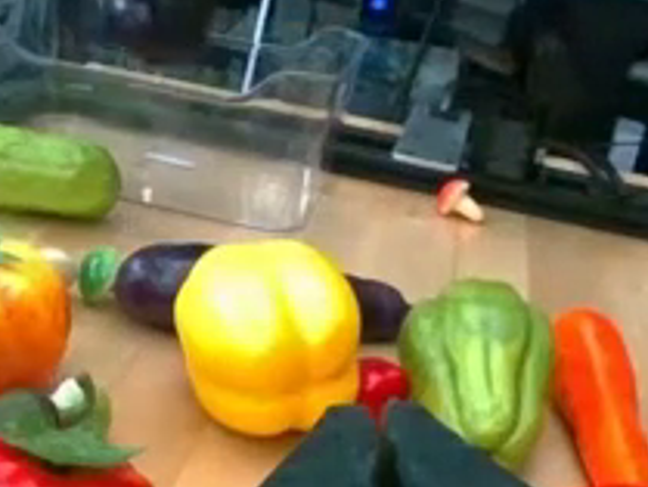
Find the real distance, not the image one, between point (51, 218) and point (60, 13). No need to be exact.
About 18 centimetres.
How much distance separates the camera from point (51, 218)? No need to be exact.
Close to 61 centimetres.
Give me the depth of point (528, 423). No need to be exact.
It's 42 centimetres away.
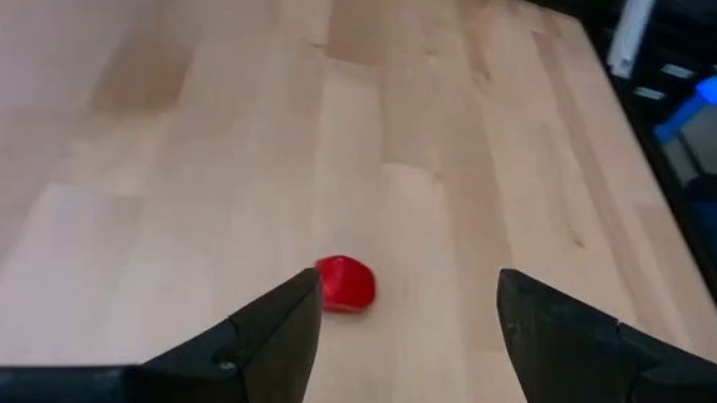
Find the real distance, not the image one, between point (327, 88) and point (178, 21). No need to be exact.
About 12 centimetres.
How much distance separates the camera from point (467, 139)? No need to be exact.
Close to 33 centimetres.
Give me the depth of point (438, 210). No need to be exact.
It's 28 centimetres away.
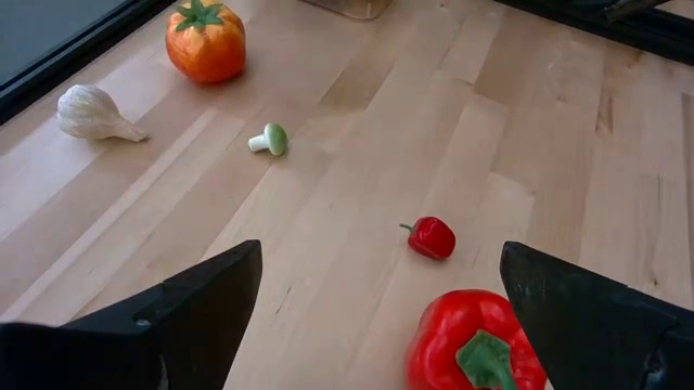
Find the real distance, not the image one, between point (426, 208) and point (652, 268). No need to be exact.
About 20 centimetres.
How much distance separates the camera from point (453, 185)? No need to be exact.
Close to 33 centimetres.
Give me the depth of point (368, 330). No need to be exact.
It's 26 centimetres away.
